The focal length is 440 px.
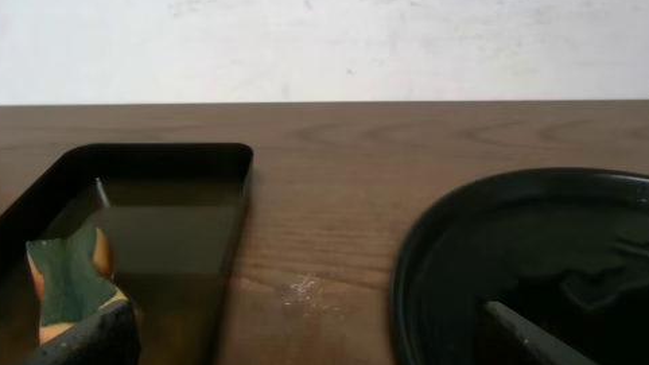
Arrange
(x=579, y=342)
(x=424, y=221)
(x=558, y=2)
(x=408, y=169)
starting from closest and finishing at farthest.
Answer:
(x=579, y=342), (x=424, y=221), (x=408, y=169), (x=558, y=2)

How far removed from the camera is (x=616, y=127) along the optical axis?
1.762ft

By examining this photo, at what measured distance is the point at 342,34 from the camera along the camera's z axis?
56.1 centimetres

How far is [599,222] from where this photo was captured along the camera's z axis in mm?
378

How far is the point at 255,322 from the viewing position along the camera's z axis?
297 mm

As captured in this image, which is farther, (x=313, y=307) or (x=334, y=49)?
(x=334, y=49)

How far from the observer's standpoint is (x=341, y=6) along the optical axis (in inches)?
21.35

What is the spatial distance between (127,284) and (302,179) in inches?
7.62

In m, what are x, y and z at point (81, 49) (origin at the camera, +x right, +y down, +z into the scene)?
(-0.334, -0.183, 0.580)

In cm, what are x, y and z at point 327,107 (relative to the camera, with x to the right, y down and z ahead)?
(0.4, -10.3, 59.7)

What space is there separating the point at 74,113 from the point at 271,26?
30.6cm

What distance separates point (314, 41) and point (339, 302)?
1.220 ft

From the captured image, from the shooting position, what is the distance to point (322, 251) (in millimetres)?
357

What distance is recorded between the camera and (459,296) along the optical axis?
311 millimetres

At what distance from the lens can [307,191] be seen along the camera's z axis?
42.8 cm

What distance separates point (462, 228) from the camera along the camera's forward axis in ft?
1.214

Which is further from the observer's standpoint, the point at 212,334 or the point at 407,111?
the point at 407,111

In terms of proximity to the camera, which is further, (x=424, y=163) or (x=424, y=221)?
(x=424, y=163)

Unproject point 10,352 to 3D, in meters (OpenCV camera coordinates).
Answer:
(-0.201, 0.108, 0.271)

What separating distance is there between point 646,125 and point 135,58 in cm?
65.8

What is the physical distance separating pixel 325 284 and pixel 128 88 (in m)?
0.451

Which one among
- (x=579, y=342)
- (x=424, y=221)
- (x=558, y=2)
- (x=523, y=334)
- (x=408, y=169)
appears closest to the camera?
(x=523, y=334)

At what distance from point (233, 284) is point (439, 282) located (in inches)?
5.95
